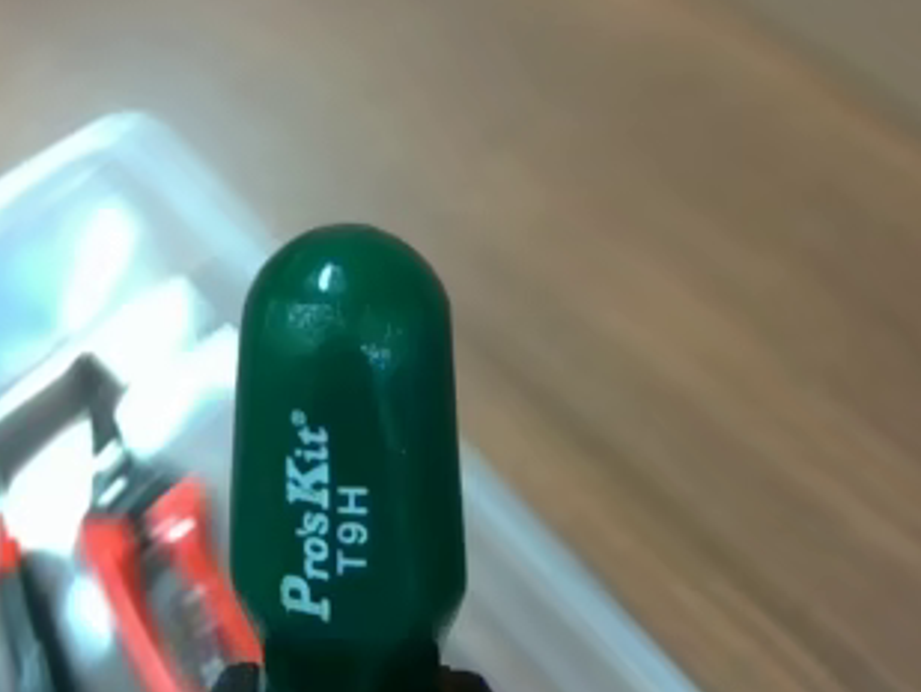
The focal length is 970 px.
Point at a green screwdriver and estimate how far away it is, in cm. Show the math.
Pixel: (344, 499)
Opposite edges: (230, 563), (463, 563)
Span in the image = 463 - 230 = 233 px
Physical span ≈ 1.9 cm
Distance from the camera = focal length * physical span / span in the image = 970 * 1.9 / 233 = 7.9 cm
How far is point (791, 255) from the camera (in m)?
0.43
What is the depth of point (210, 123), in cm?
46.9
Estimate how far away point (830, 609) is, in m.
0.37
